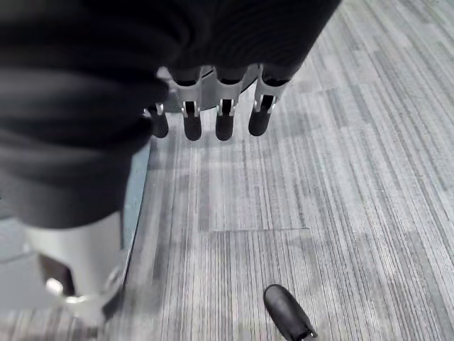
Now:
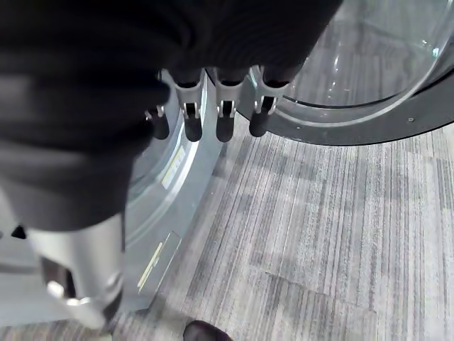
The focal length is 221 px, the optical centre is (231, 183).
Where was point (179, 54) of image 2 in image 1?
on the gripper
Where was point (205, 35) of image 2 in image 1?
on the gripper
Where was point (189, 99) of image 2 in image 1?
on the gripper
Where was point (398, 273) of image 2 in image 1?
on the gripper
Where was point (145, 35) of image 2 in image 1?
on the gripper
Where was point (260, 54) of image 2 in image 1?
on the gripper
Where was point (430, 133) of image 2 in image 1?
moved
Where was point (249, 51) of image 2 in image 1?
on the gripper
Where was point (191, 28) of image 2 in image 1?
on the gripper
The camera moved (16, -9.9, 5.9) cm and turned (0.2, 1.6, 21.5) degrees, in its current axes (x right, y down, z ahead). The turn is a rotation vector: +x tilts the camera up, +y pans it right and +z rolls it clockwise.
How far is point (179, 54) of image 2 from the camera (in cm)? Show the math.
In image 1: it moves with the camera, so can't triangulate
Estimated depth ≈ 7.7 cm
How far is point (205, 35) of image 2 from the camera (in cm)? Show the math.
In image 1: it moves with the camera, so can't triangulate
Estimated depth ≈ 6.8 cm
